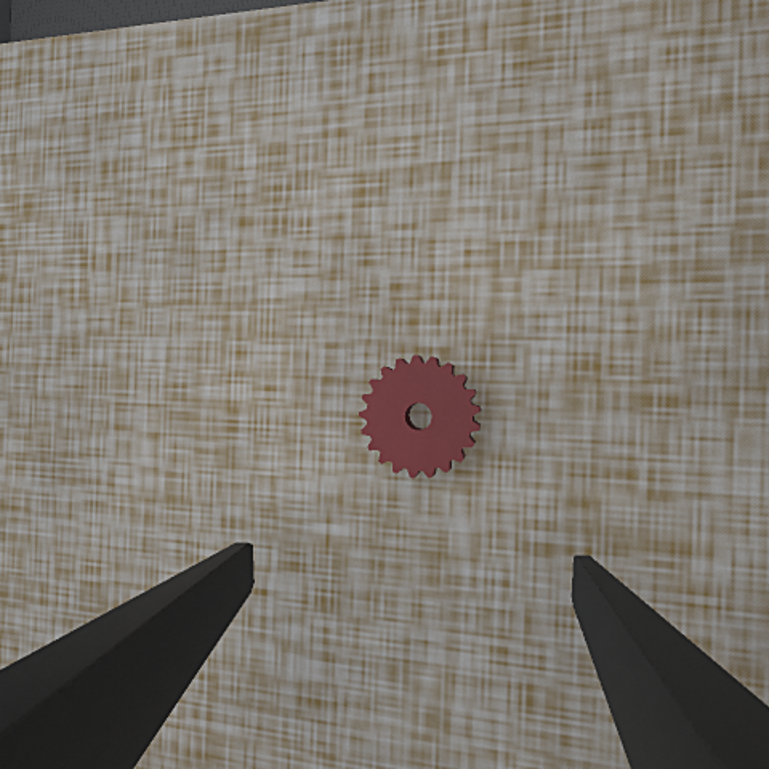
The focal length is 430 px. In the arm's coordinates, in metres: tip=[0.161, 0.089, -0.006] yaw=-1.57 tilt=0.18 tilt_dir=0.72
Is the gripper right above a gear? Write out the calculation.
Gear: pixel (404, 433)
Where the gripper would land: (449, 497)
Offset right in the image ~ -0.016 m
Offset up in the image ~ 0.025 m
Image right, in the arm's axes = (cos(yaw), sin(yaw)) = (cos(-1.57), sin(-1.57)) = (0.001, -1.000)
Image up, in the arm's axes = (-sin(yaw), cos(yaw)) = (1.000, 0.001)
Move = offset right * image right + offset up * image up = -0.016 * (0.001, -1.000) + 0.025 * (1.000, 0.001) = (0.025, 0.016) m
New position = tip + move = (0.161, 0.089) + (0.025, 0.016) = (0.186, 0.105) m
Length of the move = sqrt(0.025**2 + 0.016**2) = 0.030 m
Lined up (within 0.02 m)? 0.030 >= 0.02, so no
